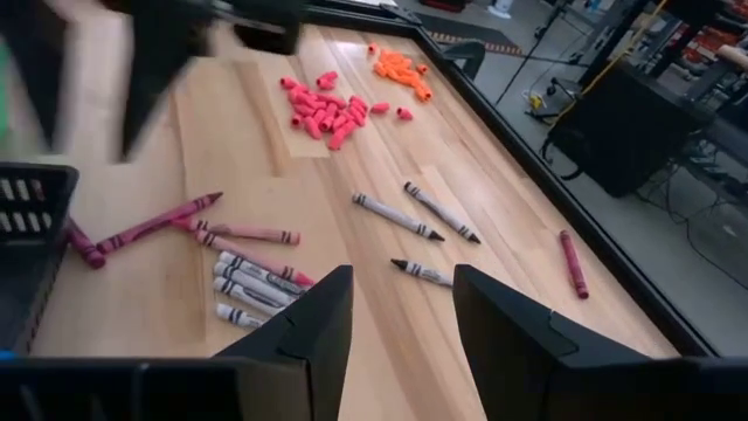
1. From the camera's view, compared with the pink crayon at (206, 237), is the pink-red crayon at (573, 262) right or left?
right
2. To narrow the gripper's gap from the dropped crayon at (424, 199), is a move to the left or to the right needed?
right
